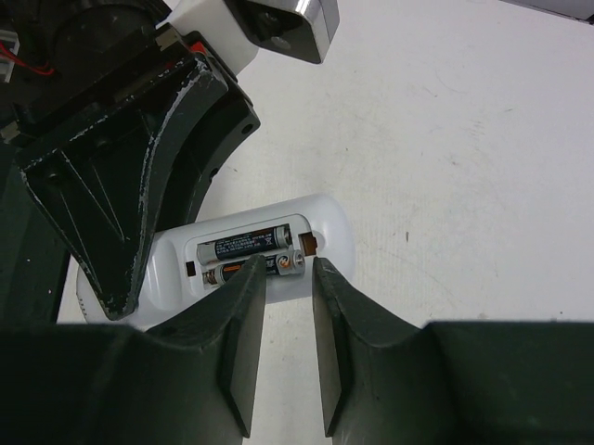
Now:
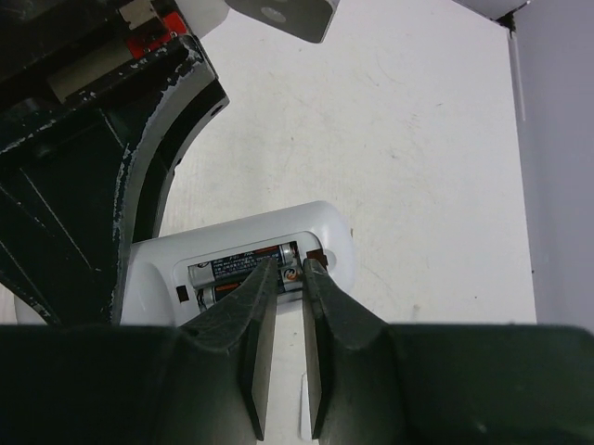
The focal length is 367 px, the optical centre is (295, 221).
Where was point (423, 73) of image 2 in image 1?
[489, 81]
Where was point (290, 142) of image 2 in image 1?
[344, 152]
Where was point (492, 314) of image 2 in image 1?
hidden
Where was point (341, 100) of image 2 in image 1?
[396, 112]
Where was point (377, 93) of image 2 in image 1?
[435, 103]
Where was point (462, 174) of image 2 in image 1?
[540, 180]
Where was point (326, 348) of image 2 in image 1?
on the gripper
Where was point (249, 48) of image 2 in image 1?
[307, 74]
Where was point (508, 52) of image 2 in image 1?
out of view
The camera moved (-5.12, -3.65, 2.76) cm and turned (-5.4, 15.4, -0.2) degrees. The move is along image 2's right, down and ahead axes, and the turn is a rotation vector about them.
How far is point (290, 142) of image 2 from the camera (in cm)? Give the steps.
Same point in image 1: (344, 152)
Lens distortion: small
Corrected for the turn = (344, 152) rotated by (5.4, -15.4, 0.2) degrees = (245, 115)
Disparity in x = 245 - 290 = -45 px
Pixels from centre = 245 - 295 = -50 px
Depth = (focal length · move right - pixels from centre · move ahead) / disparity = (367 · (-5.12) - (-50) · 2.76) / (-45) = (-1879.04 - (-138)) / (-45) = -1741.04 / (-45) = 38.7 cm
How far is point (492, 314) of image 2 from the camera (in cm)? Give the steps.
Same point in image 1: hidden, so can't triangulate
Depth ≈ 51.0 cm
